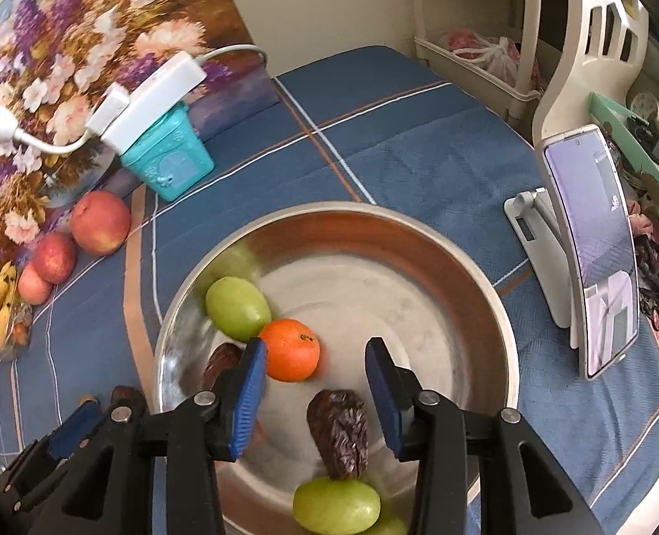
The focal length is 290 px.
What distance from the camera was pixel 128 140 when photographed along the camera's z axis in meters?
0.19

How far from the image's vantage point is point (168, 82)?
177 mm

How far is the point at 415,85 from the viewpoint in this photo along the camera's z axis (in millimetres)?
272

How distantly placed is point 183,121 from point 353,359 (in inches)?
9.78

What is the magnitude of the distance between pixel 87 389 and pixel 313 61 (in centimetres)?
51.2

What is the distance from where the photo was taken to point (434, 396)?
7.5 cm

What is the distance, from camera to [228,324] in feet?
0.55

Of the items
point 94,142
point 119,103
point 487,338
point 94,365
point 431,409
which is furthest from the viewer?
point 94,142

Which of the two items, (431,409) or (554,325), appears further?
(554,325)

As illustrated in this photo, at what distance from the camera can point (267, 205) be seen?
23.0 centimetres

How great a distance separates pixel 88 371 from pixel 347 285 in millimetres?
280

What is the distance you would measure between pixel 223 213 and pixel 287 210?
8.1 cm

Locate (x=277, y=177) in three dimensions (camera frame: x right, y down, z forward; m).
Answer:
(-0.046, -0.081, 0.244)

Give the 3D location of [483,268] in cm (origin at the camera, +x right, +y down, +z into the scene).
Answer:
(10.7, 0.0, 17.6)

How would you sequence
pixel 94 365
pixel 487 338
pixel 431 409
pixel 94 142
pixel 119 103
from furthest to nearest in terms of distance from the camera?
pixel 94 142
pixel 94 365
pixel 119 103
pixel 487 338
pixel 431 409

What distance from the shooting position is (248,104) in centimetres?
28.8

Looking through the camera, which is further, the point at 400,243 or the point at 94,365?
the point at 94,365

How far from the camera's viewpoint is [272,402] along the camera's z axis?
0.552ft

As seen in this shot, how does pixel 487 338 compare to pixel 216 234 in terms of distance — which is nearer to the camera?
pixel 487 338

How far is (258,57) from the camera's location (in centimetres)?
24.8

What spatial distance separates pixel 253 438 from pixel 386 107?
321 mm

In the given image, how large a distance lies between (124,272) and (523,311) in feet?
1.15

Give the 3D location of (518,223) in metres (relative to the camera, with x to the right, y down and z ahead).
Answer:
(0.146, -0.034, 0.181)
